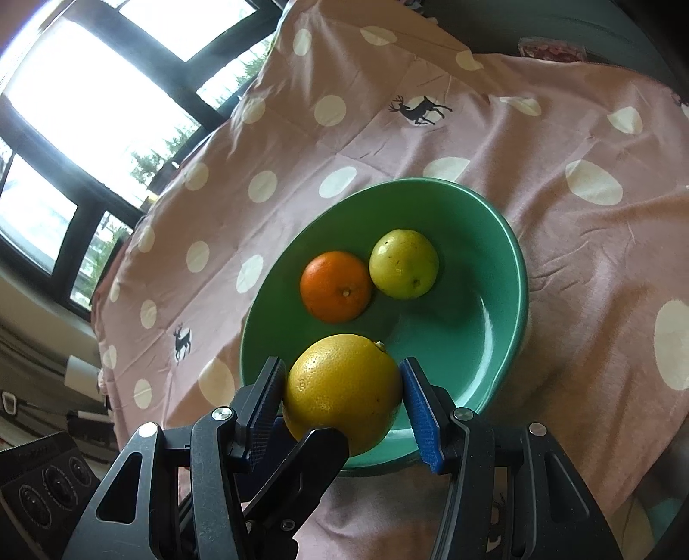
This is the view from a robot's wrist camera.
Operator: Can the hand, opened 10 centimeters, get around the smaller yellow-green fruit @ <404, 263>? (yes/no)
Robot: yes
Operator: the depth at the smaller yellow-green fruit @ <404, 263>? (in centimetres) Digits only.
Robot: 18.2
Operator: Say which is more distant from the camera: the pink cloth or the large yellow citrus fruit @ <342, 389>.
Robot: pink cloth
